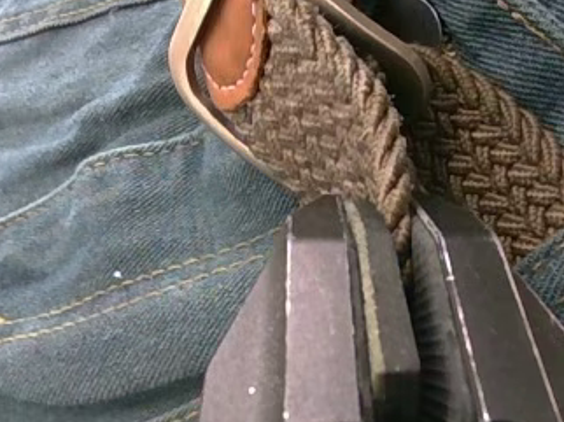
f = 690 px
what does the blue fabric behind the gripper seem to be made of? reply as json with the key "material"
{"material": "denim"}
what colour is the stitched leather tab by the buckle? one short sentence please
the leather tab is an orangey brown.
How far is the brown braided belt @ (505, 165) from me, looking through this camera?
I'd say 9.7 centimetres.
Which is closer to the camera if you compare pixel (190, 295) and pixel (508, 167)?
Pixel (508, 167) is in front.
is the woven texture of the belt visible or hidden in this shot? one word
visible
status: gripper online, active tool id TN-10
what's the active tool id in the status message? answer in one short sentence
the active tool id is TN-10.
